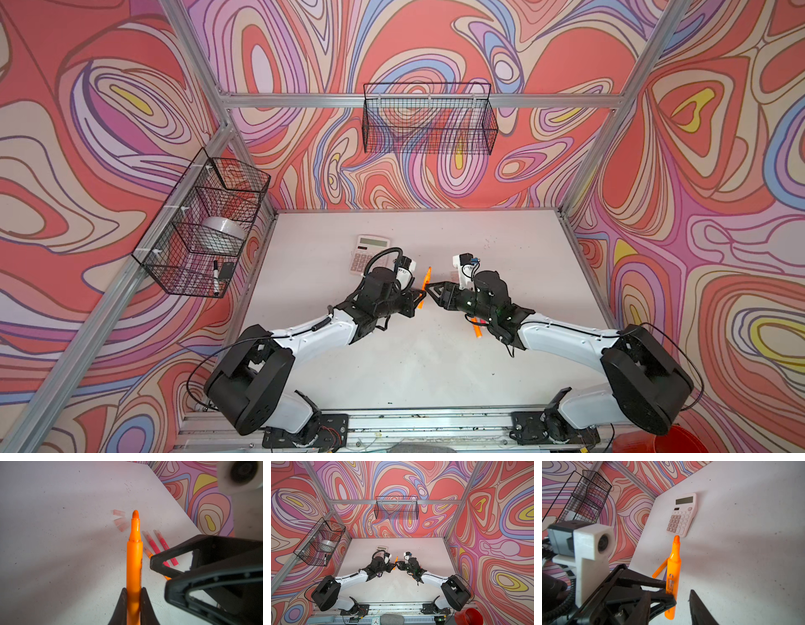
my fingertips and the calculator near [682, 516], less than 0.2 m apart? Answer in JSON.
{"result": false}
